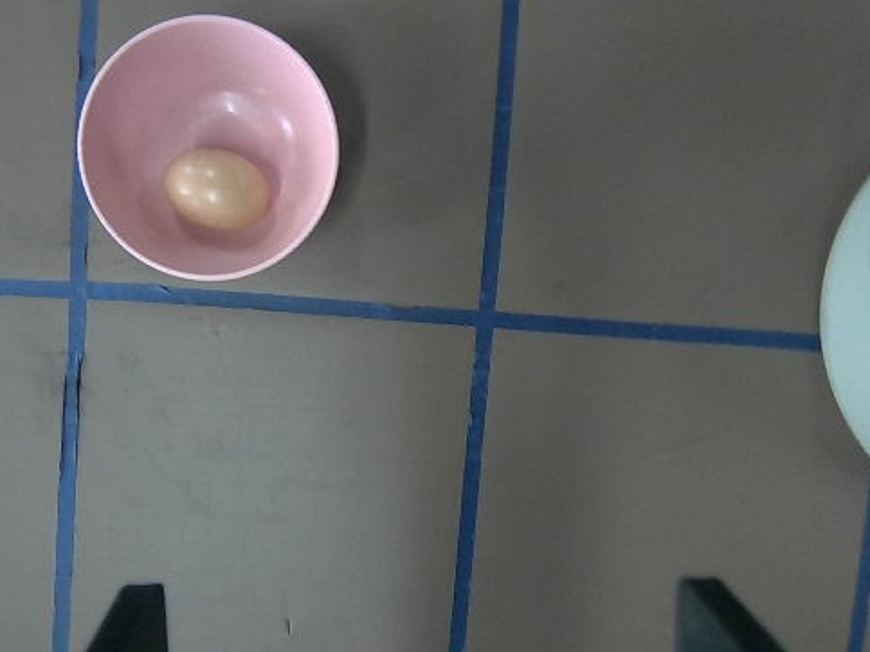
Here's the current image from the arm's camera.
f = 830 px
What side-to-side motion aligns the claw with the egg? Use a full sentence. To be in line with the egg, the fingertips should slide 3.3 inches to the left.
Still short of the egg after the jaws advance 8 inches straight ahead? Yes
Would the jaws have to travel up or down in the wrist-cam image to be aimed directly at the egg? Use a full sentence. To line up on the egg, the camera view shows the gripper should go up.
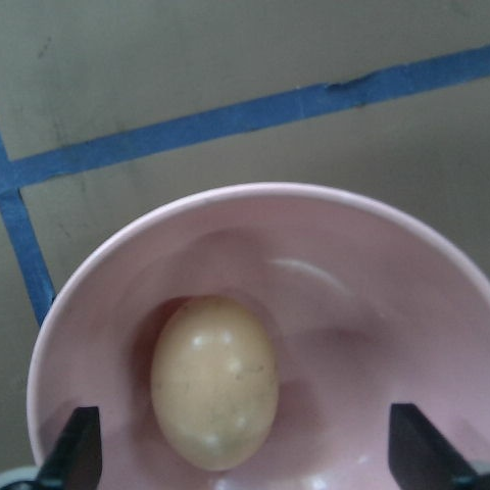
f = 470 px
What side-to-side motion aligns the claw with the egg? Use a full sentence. To be in line with the egg, the fingertips should slide 0.4 inches to the left.
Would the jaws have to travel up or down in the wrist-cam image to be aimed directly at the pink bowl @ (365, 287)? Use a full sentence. To line up on the pink bowl, the camera view shows the gripper should go up.
